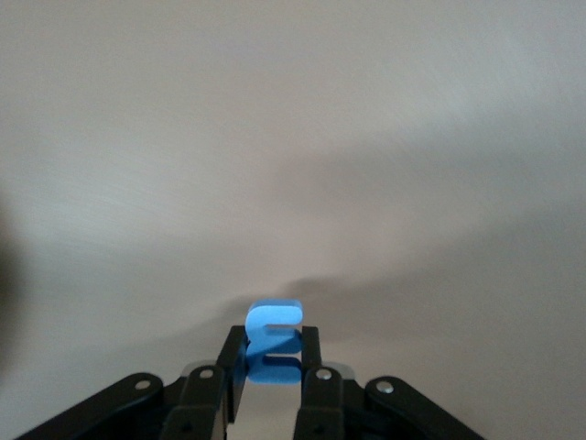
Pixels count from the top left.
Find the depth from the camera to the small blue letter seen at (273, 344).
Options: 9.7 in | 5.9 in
5.9 in
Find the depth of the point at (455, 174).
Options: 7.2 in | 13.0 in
7.2 in
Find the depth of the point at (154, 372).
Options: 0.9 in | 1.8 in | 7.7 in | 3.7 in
7.7 in
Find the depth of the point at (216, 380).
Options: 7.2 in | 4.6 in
4.6 in
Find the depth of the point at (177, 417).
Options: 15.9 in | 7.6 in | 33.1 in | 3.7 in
3.7 in
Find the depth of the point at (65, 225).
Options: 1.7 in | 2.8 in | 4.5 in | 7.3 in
7.3 in
